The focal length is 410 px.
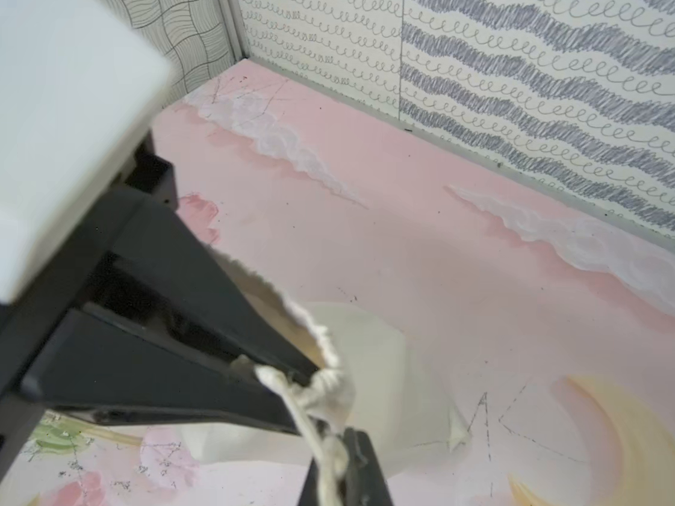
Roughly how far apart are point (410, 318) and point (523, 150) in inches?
11.17

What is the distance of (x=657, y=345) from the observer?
0.406 m

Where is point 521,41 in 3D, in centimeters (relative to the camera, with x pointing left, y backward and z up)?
(-21.4, -45.5, 23.0)

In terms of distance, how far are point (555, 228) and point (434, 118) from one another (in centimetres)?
23.5

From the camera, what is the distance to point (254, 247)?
20.51 inches

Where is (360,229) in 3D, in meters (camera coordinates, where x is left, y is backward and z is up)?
(-0.031, -0.521, 0.030)

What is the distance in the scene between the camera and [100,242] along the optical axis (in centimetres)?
10.8

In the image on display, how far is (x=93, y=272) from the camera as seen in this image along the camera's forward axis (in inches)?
4.17

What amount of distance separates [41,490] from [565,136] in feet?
2.157

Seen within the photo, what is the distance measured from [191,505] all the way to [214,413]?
31.2cm

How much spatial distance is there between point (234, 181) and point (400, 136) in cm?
26.0

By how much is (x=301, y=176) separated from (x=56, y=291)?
19.68 inches

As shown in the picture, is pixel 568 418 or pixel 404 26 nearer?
pixel 568 418

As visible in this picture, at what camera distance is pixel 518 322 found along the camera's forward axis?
43.2cm

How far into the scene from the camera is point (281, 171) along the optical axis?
59.8 cm

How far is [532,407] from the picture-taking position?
15.15 inches

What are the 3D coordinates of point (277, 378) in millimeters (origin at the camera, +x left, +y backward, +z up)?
(17, -121, -34)

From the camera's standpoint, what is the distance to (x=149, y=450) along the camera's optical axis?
39.3 cm

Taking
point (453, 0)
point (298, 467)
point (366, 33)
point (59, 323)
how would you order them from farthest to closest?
point (366, 33)
point (453, 0)
point (298, 467)
point (59, 323)

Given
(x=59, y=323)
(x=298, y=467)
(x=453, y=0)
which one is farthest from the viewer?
(x=453, y=0)

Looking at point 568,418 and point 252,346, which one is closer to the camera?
point 252,346

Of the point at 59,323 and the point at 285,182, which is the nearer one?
the point at 59,323

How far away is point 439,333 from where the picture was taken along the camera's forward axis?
0.433 metres
